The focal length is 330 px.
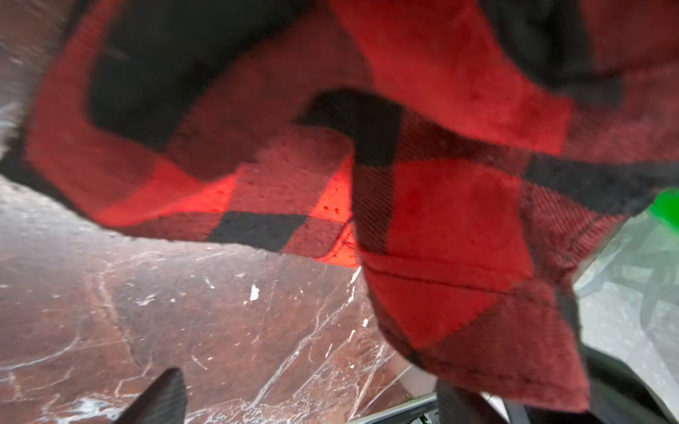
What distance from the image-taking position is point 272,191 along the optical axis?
12.0 cm

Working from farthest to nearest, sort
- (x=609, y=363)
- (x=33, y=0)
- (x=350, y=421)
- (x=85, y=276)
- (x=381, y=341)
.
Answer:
(x=350, y=421) → (x=381, y=341) → (x=609, y=363) → (x=85, y=276) → (x=33, y=0)

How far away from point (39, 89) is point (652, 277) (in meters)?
0.75

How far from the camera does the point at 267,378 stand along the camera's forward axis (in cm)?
23.8

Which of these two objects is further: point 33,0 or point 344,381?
point 344,381

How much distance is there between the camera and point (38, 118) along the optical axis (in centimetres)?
9.0

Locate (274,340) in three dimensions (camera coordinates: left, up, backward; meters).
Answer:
(0.045, -0.081, -0.219)

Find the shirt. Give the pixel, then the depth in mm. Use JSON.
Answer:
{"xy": [477, 314], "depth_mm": 86}

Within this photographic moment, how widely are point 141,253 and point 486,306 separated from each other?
132 mm

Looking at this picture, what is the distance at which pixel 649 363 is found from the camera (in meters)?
0.55

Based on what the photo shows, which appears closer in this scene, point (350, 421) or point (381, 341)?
point (381, 341)

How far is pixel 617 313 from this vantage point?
581mm

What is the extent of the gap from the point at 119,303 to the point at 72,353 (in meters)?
0.03

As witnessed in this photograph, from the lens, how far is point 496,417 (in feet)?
0.25

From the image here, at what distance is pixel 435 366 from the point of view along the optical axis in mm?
87

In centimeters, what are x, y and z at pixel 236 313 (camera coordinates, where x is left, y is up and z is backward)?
(6.0, -5.4, -18.5)

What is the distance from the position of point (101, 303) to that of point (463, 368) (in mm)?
145

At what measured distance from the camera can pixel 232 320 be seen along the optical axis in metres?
0.19
